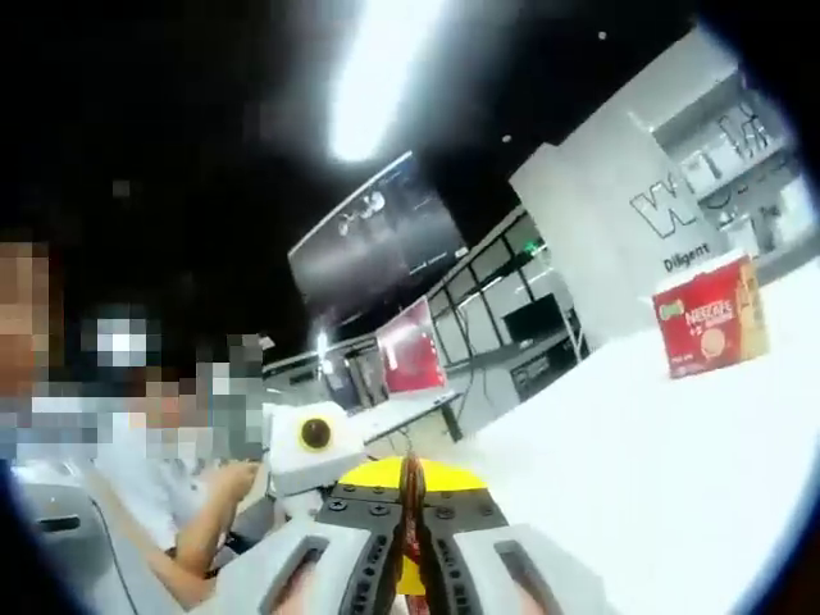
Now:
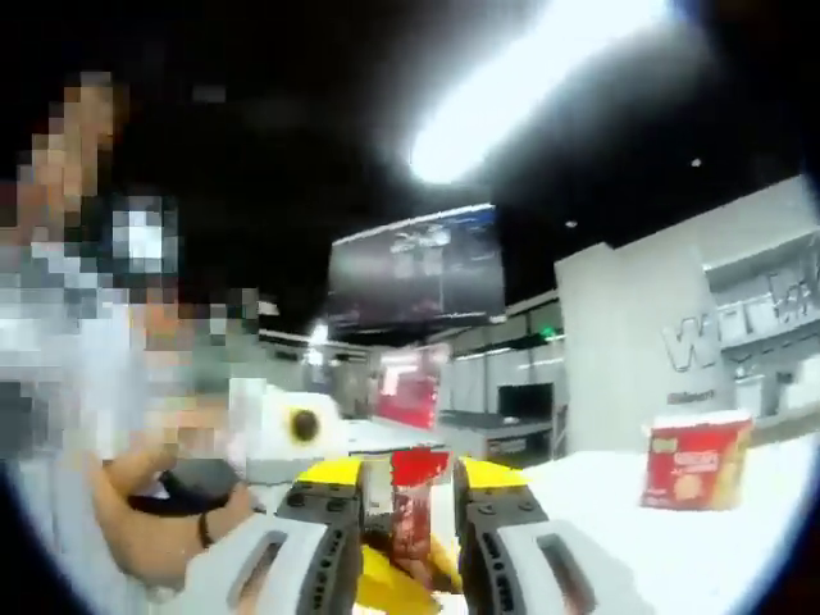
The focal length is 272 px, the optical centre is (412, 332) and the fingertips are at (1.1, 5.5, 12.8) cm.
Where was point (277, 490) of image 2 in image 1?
[305, 497]
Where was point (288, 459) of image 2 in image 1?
[309, 467]
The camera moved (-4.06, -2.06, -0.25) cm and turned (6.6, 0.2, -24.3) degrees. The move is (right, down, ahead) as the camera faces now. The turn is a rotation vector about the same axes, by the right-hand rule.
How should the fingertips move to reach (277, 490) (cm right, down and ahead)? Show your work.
In image 1: (305, 497)
Lens distortion: too large to triangulate
Depth ≈ 14.1 cm
Right of the camera ≈ -8.9 cm
Down from the camera ≈ 10.4 cm
From the fingertips = (right, down, depth) - fingertips = (-8.9, 10.4, 14.1) - (1.1, 5.5, 12.8) = (-10.0, 4.9, 1.3) cm
Between the fingers? no
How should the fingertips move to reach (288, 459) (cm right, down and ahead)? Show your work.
In image 1: (309, 467)
Lens distortion: too large to triangulate
Depth ≈ 15.3 cm
Right of the camera ≈ -8.2 cm
Down from the camera ≈ 8.5 cm
From the fingertips = (right, down, depth) - fingertips = (-8.2, 8.5, 15.3) - (1.1, 5.5, 12.8) = (-9.3, 3.0, 2.5) cm
Between the fingers? no
